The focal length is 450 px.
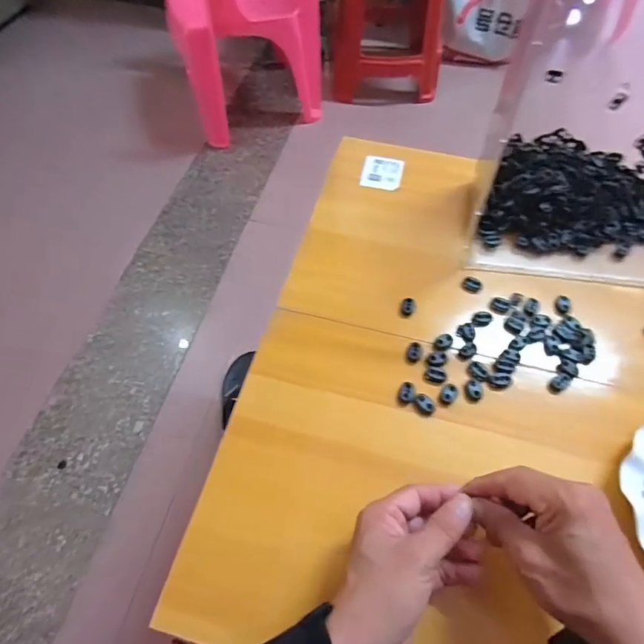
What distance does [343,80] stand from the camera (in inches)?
62.23

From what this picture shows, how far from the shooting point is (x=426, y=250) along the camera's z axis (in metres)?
0.517

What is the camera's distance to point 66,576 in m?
0.780

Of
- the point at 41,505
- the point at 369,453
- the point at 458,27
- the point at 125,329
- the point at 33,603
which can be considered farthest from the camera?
the point at 458,27

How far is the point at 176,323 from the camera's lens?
3.424ft

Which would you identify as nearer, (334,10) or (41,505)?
(41,505)

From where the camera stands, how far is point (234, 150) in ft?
4.483

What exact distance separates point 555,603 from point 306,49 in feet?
4.679

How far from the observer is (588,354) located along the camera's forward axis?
17.83 inches

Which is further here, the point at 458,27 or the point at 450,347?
the point at 458,27

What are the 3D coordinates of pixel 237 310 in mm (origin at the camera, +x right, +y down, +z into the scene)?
(-203, -28, 1088)

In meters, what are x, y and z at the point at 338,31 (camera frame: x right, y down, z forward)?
(0.056, -0.969, 1.505)

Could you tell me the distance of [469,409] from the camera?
0.429m

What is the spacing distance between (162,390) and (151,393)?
0.076ft

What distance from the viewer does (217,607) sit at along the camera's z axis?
364mm

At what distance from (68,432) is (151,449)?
168 millimetres

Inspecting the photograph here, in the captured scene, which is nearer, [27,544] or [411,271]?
[411,271]

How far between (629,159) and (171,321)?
898 millimetres

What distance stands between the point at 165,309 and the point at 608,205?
0.891m

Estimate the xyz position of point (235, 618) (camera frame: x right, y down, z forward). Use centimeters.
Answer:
(-7.0, 24.1, 36.6)

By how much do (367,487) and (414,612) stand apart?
149 millimetres

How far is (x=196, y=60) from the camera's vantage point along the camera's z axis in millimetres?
1209

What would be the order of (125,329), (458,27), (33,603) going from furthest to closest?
1. (458,27)
2. (125,329)
3. (33,603)
